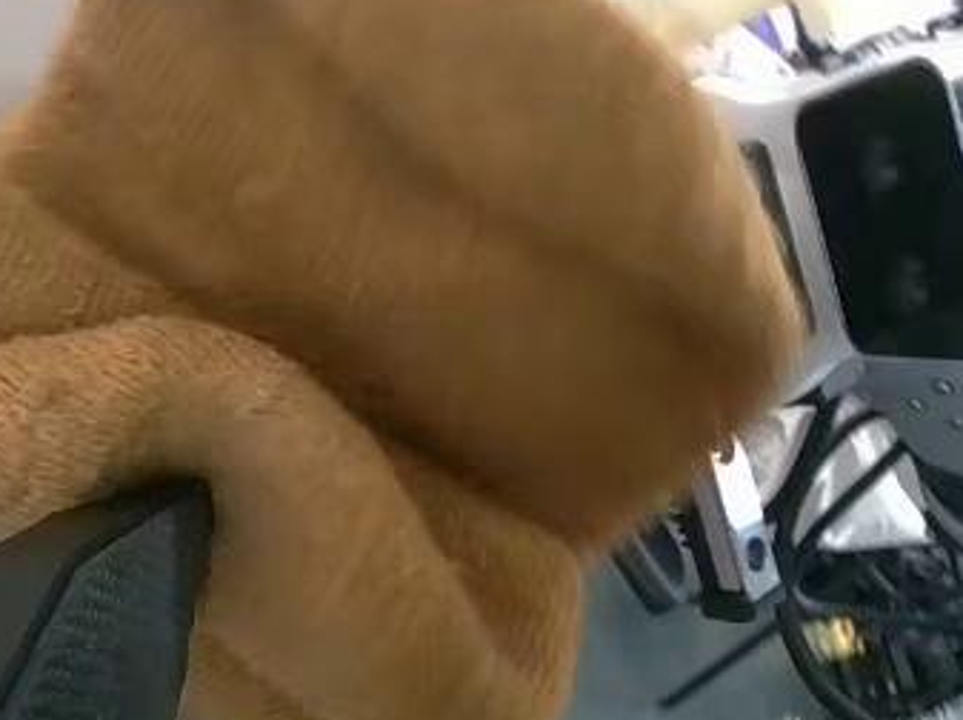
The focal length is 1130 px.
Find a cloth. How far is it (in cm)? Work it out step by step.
Pixel: (361, 232)
Edges: (26, 106), (646, 514)
Span in the image = sqrt((646 - 26)**2 + (514 - 106)**2) = 742 px
True span ~ 7.5 cm
Depth = focal length * true span / span in the image = 1130 * 7.5 / 742 = 11.4 cm
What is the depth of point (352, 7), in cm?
9.5
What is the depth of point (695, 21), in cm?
41.4
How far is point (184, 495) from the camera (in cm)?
9.4
